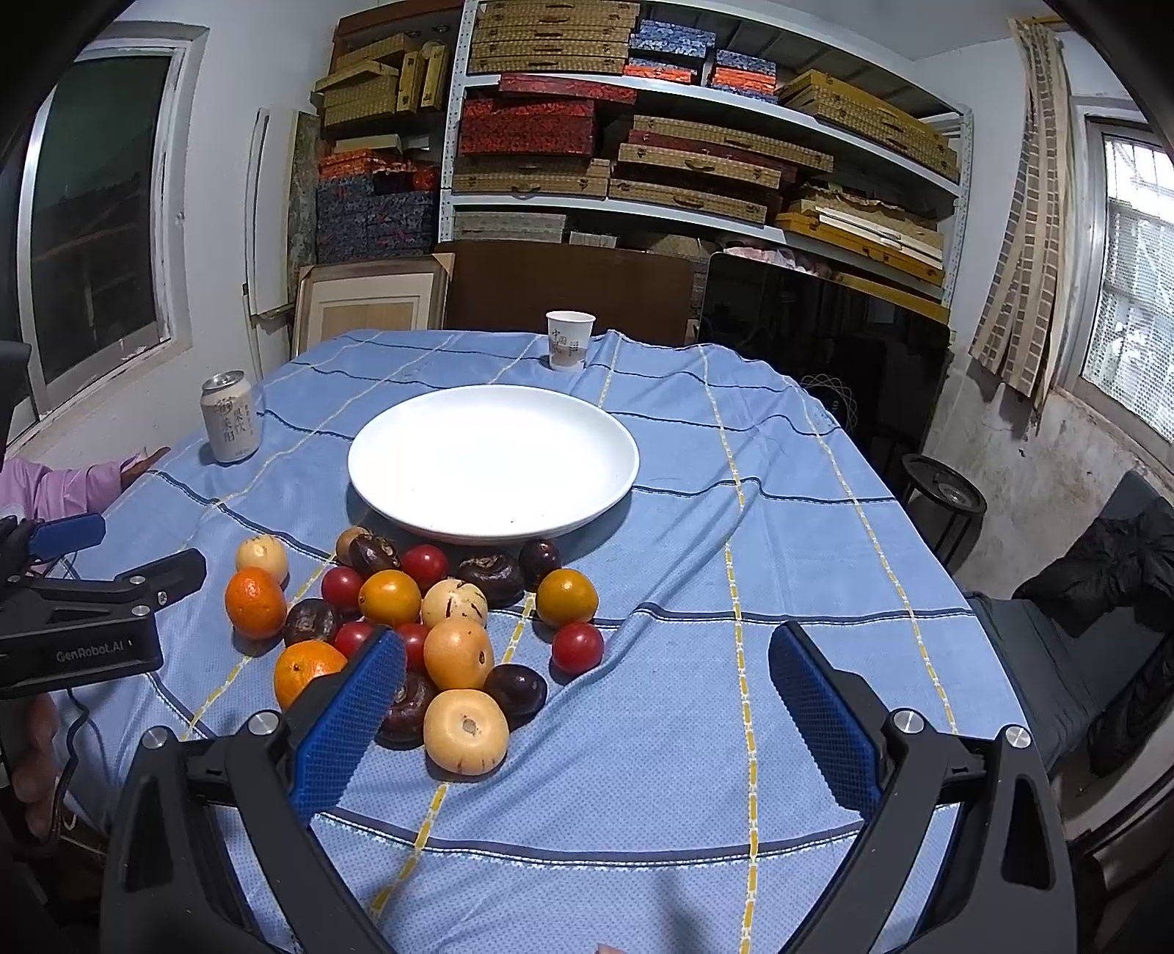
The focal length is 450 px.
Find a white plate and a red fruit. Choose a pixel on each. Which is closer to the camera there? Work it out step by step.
White plate: pixel (483, 461), depth ≈ 41.6 cm
Red fruit: pixel (577, 650), depth ≈ 23.9 cm
Comparison: 23.9 < 41.6
Answer: red fruit
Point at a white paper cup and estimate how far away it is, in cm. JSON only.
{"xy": [569, 329], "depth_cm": 62.5}
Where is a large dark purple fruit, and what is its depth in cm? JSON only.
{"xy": [515, 687], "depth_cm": 20.7}
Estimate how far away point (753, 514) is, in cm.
39.6
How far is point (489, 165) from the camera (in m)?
1.181
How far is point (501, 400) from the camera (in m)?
0.486
